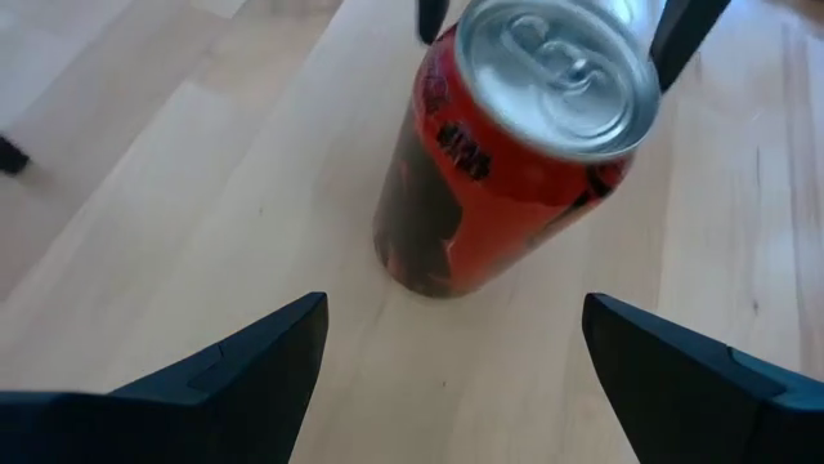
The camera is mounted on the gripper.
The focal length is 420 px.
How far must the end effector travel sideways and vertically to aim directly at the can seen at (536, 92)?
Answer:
Right by 20 mm, up by 54 mm.
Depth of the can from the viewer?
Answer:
106 mm.
